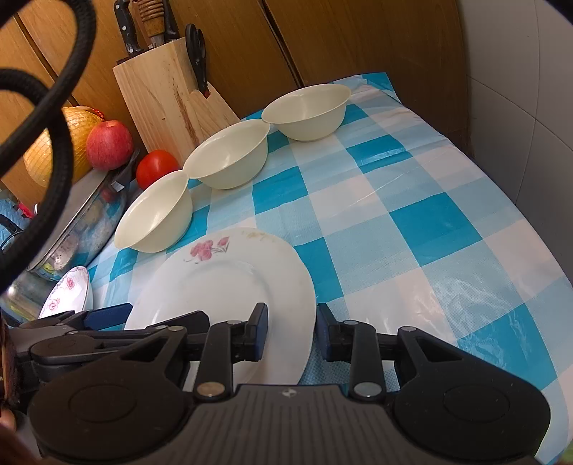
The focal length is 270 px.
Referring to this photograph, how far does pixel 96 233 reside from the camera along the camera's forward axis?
13.07 inches

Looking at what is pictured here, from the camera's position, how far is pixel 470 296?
141mm

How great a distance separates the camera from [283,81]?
406 mm

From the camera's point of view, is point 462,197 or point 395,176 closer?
point 462,197

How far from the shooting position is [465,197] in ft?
0.606

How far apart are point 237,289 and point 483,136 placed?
25.30 inches

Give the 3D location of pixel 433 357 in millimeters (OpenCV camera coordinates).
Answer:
(46, 35, 71)

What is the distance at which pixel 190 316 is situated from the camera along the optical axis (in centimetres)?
16.2

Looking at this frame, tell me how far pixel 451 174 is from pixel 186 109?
13.76 inches

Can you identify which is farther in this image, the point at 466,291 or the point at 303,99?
the point at 303,99

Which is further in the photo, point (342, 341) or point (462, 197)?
point (462, 197)

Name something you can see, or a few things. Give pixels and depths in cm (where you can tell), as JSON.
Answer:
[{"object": "tiled wall", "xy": [519, 125]}, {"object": "wooden knife block", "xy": [168, 97], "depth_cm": 31.2}]

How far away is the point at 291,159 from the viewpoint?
0.303 metres

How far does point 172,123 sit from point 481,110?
2.070 feet

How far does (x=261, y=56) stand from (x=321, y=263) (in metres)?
0.381

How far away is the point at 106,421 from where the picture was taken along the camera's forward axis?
1.46 inches

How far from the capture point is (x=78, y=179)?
0.357m

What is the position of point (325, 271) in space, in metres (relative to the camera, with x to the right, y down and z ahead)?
(0.027, 0.016, 0.195)
